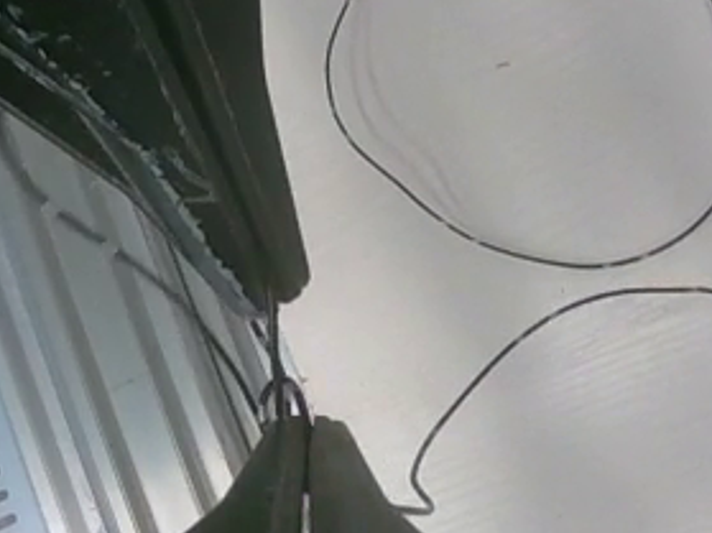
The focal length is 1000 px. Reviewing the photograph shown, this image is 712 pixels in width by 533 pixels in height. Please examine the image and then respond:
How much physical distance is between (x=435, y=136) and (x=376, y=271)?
0.180 feet

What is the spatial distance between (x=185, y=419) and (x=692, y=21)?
0.783ft

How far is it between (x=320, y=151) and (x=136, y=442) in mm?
138

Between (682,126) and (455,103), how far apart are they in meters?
0.08

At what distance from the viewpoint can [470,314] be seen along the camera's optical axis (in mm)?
367

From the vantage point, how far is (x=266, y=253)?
0.500ft

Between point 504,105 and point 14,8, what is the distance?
272 millimetres

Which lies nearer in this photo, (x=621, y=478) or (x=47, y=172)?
(x=621, y=478)

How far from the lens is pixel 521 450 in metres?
0.36

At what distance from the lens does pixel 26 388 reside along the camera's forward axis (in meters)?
0.41

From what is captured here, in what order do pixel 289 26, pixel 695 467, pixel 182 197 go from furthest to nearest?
pixel 289 26 > pixel 695 467 > pixel 182 197

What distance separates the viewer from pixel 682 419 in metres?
0.34

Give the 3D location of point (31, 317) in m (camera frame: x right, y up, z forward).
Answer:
(-0.138, -0.022, 0.418)

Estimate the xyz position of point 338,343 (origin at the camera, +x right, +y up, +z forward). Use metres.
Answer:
(-0.007, -0.030, 0.380)

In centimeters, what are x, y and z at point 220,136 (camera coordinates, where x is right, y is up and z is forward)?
(-1.8, 1.7, 13.6)

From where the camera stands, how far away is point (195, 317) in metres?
0.40

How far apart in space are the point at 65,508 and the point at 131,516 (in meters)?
0.03

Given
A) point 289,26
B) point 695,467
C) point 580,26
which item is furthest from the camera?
point 289,26

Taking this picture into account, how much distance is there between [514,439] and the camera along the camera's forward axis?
35.7 cm

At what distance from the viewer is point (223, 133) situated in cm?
13.6

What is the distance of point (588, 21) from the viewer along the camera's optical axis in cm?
36.9

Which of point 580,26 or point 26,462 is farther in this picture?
point 26,462
